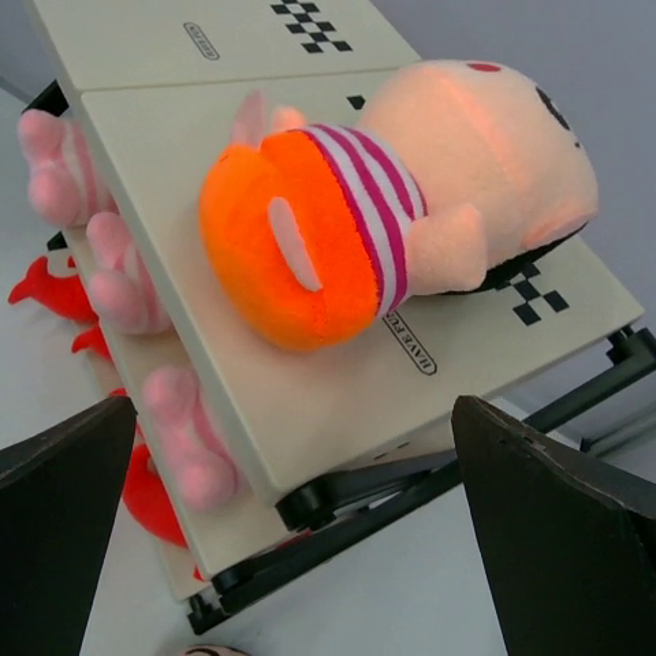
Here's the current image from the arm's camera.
> To push the doll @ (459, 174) toward the pink plush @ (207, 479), should I put my hand on the right or left side of the doll, as seen from the camera?
right
> Between saying the pink plush is on the photo's right and saying it is on the photo's left, which is the mistake, the first or the second?
the first
> Starting at the camera, which would the arm touch after the longer straight move, the doll or the pink plush?
the pink plush
